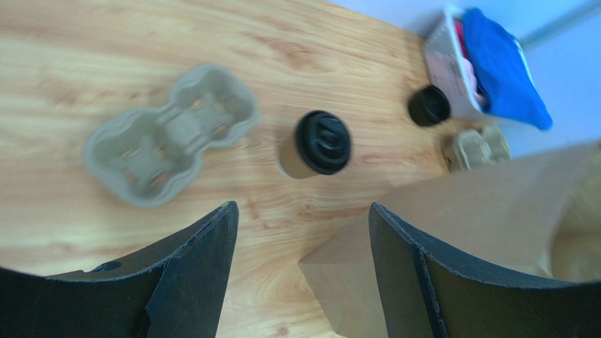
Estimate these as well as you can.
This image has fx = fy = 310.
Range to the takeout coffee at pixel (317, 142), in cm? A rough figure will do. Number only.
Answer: 39
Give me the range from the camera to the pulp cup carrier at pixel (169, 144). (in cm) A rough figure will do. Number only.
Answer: 37
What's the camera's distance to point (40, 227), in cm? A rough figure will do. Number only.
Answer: 31
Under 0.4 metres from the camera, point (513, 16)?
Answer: nope
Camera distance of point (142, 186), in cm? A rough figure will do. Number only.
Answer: 36
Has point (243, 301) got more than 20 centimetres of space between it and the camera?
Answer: yep
